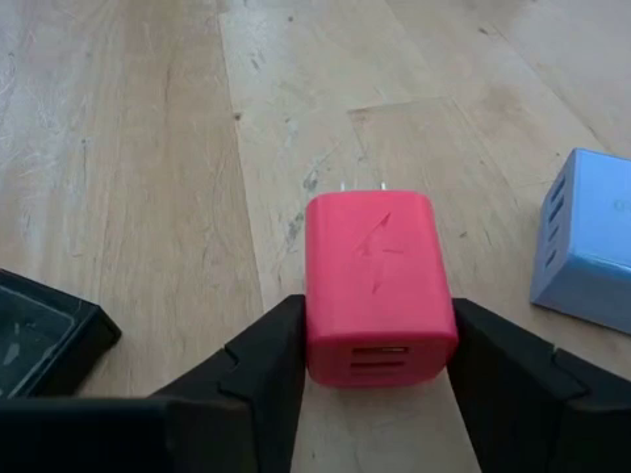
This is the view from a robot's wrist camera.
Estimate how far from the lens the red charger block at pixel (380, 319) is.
About 8.3 centimetres.
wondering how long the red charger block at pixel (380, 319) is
About 4.6 centimetres.
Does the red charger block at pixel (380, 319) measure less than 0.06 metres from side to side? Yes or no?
Yes.
